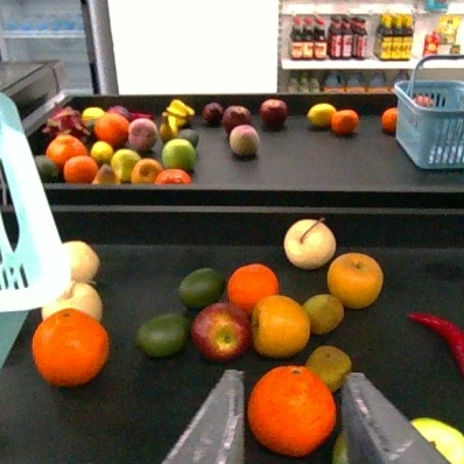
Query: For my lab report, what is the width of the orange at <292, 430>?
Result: 3.9 inches
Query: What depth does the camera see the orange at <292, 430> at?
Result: 22.6 inches
